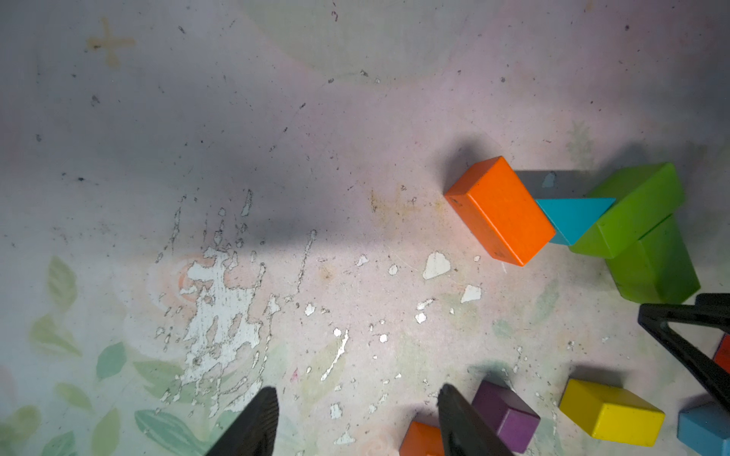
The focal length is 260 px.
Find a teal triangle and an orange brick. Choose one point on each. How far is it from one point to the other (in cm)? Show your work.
Teal triangle: pixel (575, 220), depth ≈ 15.8 cm
Orange brick: pixel (499, 209), depth ≈ 14.9 cm
Offset across the image ≈ 5.2 cm
Depth offset = 15.8 - 14.9 = 0.9 cm
Straight-line distance = sqrt(offset across the image^2 + depth offset^2) = sqrt(5.2^2 + 0.9^2) = 5.3 cm
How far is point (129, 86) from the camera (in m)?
0.143
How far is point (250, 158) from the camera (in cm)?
15.6
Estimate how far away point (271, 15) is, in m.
0.147
